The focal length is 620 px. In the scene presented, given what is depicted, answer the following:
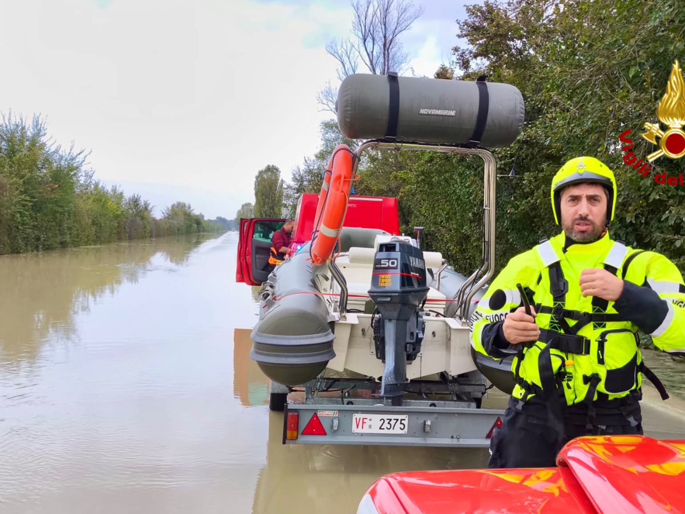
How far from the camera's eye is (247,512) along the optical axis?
3568 mm

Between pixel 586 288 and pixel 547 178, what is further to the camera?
pixel 547 178

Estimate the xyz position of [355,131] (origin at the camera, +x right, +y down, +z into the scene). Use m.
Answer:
(0.09, -0.82, 4.06)

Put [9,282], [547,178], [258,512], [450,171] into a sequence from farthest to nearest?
[9,282]
[450,171]
[547,178]
[258,512]

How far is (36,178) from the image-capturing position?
34.2 metres

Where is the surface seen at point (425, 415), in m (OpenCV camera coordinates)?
(0.52, 1.00, 3.90)

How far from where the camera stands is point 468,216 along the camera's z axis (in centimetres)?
1237

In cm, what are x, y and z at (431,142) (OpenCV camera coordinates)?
(61, -78, 421)

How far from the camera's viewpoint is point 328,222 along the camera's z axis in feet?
14.4

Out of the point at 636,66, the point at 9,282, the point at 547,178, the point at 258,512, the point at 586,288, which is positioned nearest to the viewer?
the point at 586,288

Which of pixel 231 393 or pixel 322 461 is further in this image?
pixel 231 393

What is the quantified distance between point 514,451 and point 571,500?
2.50 ft

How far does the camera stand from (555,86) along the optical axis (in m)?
8.49

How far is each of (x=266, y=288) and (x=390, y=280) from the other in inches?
61.2

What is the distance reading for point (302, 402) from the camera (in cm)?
468

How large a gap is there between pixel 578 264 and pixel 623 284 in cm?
24

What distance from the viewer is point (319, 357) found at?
384 cm

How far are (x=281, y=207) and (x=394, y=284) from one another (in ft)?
168

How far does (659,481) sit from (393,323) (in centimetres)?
263

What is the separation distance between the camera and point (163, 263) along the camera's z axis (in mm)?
24740

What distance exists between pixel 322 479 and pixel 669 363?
577 cm

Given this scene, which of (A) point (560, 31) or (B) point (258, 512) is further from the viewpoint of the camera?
(A) point (560, 31)

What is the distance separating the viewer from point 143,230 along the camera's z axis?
2474 inches
